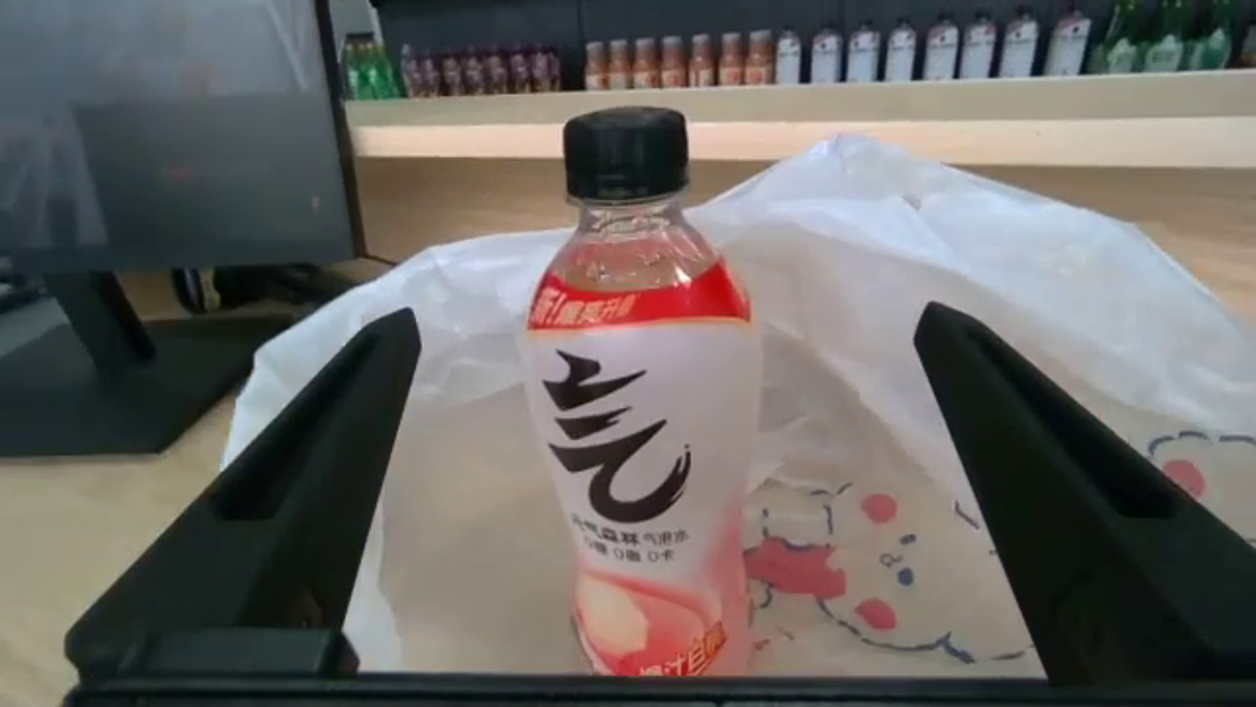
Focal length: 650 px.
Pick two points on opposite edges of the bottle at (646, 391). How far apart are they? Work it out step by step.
Actual size ≈ 6.0 cm
Edge pixels: (526, 391), (758, 391)
Size in the image = 758 - 526 = 232 px
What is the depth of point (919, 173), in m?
0.205
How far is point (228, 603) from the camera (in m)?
0.066
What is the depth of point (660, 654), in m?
0.199
